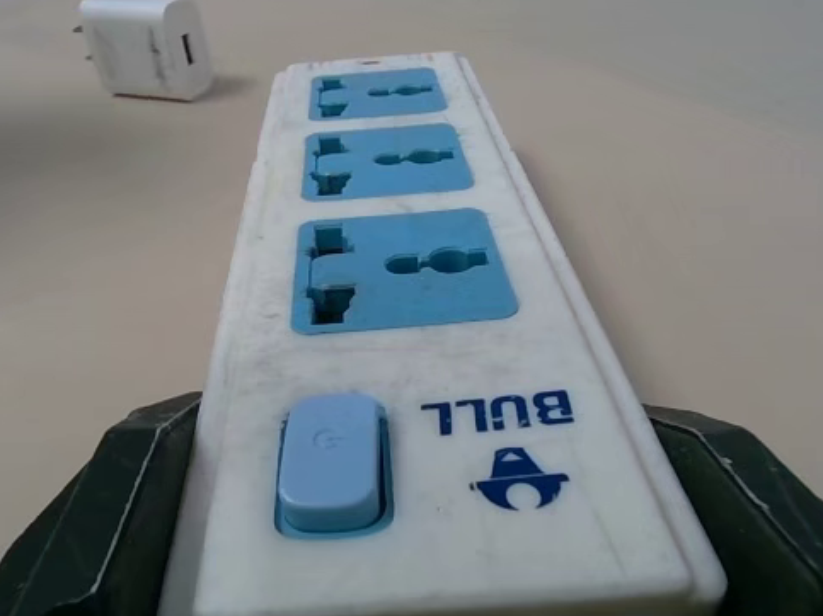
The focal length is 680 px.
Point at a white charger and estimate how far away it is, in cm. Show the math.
Location: (145, 38)
Opposite edges: (87, 42), (206, 49)
Size in the image = sqrt((206 - 87)^2 + (49 - 42)^2) = 119 px
Physical size: about 5.0 cm
Distance = focal length * physical size / size in the image = 680 * 5.0 / 119 = 28.6 cm
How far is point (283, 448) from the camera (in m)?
0.071
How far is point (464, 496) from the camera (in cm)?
6.9
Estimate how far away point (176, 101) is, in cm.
30.1
